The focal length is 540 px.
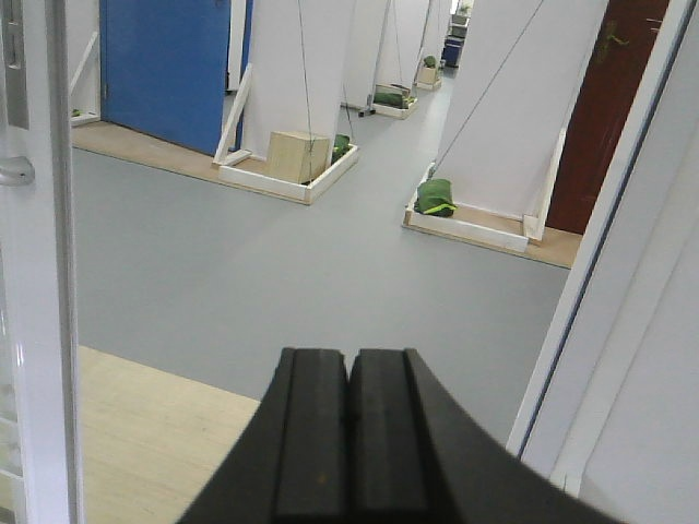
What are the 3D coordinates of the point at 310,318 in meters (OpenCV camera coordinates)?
(-0.138, 0.252, 1.878)

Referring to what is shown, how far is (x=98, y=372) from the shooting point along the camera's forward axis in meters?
1.446

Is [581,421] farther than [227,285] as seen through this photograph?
No

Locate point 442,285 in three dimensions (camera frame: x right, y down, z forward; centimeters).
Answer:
(39.2, 16.9, 229.3)

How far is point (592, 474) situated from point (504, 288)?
6.167 feet

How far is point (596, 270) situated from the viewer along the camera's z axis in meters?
0.475

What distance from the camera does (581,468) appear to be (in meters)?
0.545

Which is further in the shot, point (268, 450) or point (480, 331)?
point (480, 331)

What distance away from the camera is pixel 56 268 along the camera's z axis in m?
0.643

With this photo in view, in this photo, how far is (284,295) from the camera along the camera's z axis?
198.4 cm

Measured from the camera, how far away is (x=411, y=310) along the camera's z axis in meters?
2.060

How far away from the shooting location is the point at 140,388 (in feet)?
4.638

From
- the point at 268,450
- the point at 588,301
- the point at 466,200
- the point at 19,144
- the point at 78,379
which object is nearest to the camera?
the point at 268,450

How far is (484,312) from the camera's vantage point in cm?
214.2

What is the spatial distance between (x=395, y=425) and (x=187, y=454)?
1.298 m

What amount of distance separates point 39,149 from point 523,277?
225.0cm

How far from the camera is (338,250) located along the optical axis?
2.434 m

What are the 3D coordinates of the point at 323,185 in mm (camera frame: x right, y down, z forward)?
(-155, -355, 3140)

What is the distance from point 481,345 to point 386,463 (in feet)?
6.333

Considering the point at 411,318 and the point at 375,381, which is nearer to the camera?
the point at 375,381

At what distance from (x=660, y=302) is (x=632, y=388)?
0.088 metres

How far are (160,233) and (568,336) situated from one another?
206.2 centimetres

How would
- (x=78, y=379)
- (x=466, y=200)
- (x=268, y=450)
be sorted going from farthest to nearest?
(x=466, y=200)
(x=78, y=379)
(x=268, y=450)
